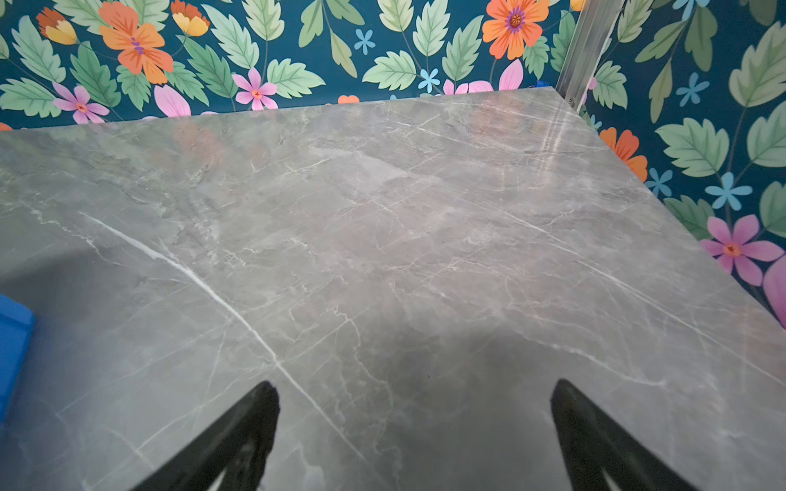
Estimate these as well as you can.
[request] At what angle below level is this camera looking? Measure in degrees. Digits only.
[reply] 50
